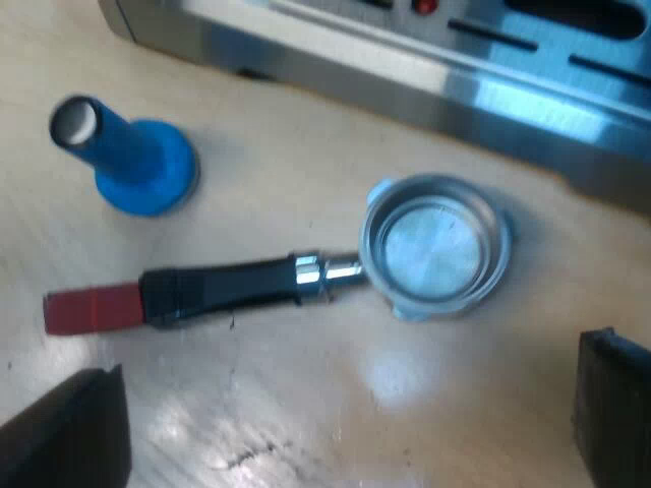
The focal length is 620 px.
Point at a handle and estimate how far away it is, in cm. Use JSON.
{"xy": [175, 294], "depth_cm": 27.4}
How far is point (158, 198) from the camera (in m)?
0.300
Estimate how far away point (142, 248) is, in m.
0.311
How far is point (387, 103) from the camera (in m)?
0.273
